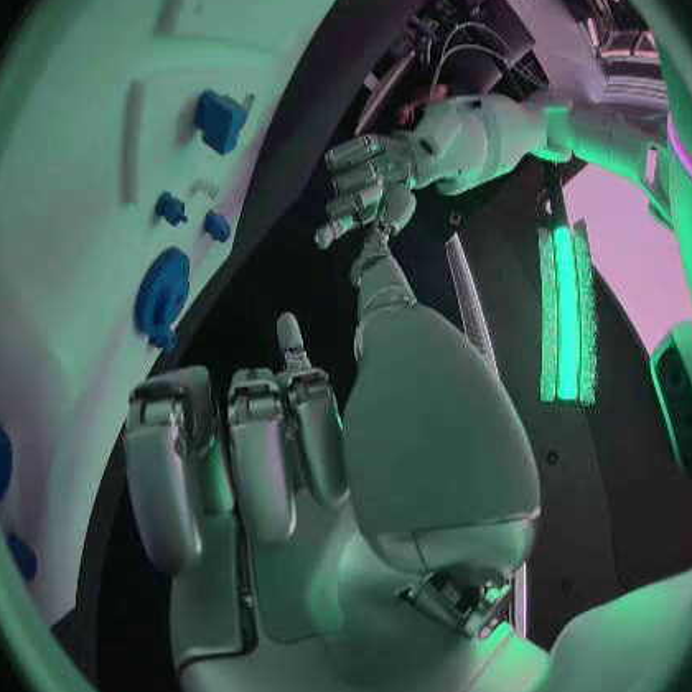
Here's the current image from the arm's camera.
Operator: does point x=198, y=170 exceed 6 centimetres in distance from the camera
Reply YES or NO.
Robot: YES.
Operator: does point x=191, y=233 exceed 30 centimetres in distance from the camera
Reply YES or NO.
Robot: NO.
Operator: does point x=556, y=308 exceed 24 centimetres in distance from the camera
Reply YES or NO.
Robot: YES.
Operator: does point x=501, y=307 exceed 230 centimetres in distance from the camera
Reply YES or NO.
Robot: NO.
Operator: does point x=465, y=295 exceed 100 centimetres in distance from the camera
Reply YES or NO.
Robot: YES.
